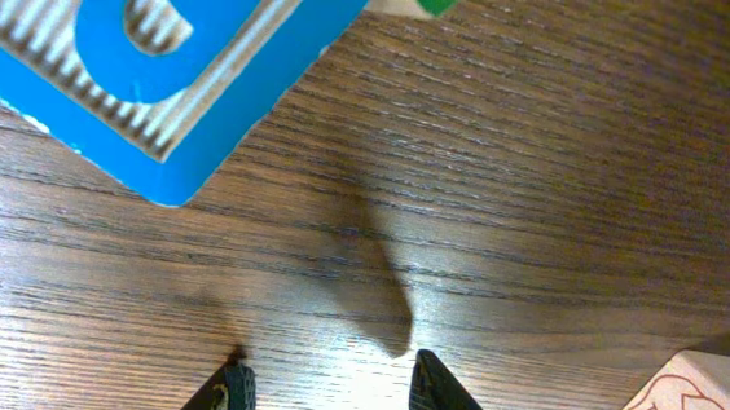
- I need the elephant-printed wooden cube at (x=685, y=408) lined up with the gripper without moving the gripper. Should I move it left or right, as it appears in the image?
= left
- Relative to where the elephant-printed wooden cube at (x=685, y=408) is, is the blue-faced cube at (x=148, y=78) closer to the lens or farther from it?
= closer
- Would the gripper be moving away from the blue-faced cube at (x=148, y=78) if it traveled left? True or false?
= False.
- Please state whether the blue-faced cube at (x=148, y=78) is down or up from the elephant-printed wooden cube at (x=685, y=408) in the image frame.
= up
